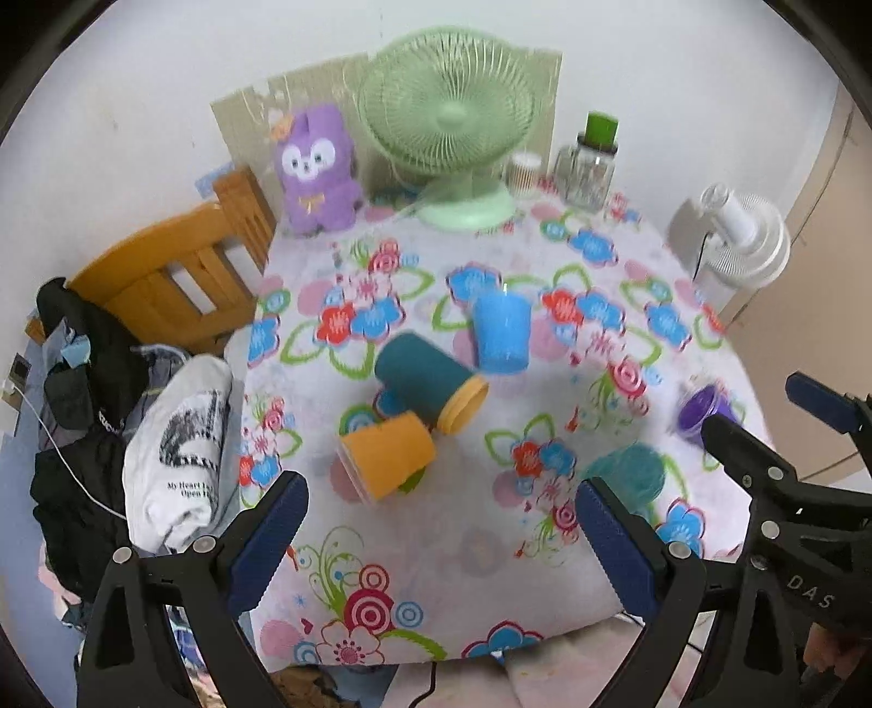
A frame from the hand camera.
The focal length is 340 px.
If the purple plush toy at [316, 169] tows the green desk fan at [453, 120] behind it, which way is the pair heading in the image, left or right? left
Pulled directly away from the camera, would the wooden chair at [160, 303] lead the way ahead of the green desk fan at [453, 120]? yes
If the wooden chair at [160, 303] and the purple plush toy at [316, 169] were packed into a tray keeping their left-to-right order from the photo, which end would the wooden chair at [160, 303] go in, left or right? left
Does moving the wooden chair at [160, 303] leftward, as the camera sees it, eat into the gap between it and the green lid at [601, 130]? no
